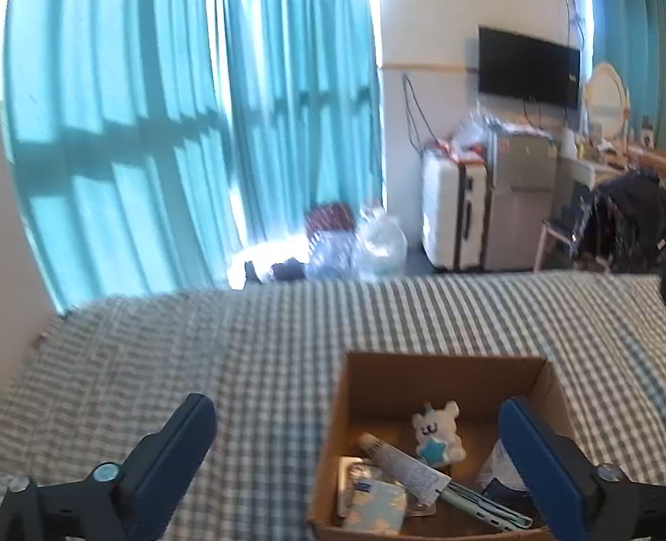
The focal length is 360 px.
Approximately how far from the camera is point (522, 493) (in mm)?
238

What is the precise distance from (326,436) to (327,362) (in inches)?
8.22

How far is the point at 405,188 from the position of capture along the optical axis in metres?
2.15

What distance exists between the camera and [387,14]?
5.448 feet

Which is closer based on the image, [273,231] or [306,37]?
[306,37]

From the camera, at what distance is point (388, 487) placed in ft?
0.94

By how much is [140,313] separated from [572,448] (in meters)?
0.69

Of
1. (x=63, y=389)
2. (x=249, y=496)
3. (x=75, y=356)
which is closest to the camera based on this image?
(x=249, y=496)

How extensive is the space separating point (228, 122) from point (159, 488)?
2.20 metres

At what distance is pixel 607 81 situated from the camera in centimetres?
156.8

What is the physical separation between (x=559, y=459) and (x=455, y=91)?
2.21 metres

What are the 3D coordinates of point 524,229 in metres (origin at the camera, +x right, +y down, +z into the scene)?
(1.100, -0.254, 1.847)

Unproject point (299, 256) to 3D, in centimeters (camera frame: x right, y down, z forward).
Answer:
(-21.1, -8.9, 221.2)

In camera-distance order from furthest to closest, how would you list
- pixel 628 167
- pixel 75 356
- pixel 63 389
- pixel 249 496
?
pixel 628 167, pixel 75 356, pixel 63 389, pixel 249 496

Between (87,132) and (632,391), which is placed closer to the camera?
(632,391)

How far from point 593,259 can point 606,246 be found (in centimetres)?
8.6

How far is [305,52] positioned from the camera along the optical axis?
1.88 meters

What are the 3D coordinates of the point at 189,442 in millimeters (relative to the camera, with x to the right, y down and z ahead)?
(-42, 48, 88)

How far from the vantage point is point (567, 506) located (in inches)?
2.13

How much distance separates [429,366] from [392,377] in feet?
0.13

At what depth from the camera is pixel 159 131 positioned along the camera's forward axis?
3.886 feet

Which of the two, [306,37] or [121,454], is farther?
[306,37]

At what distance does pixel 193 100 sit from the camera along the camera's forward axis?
59.06 inches
